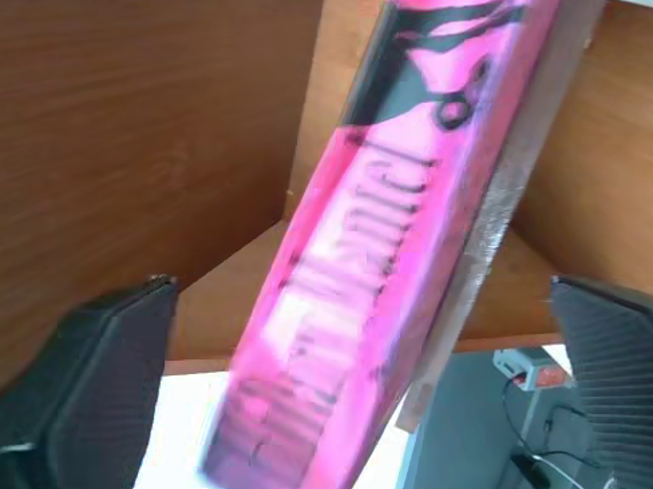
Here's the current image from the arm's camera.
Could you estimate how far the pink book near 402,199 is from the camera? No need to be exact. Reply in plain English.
The camera is 10cm from the pink book near 402,199.
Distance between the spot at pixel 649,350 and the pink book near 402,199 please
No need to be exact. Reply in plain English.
About 5cm apart.
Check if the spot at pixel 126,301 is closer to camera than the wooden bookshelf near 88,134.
Yes.
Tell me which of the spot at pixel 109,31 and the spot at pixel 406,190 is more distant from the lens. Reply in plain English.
The spot at pixel 109,31 sits farther back.
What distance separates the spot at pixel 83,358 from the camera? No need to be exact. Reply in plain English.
That's 7cm.
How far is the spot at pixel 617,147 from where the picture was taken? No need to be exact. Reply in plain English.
34cm or so.
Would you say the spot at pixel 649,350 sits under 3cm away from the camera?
No.
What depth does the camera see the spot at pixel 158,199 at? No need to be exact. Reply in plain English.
Looks like 24cm.
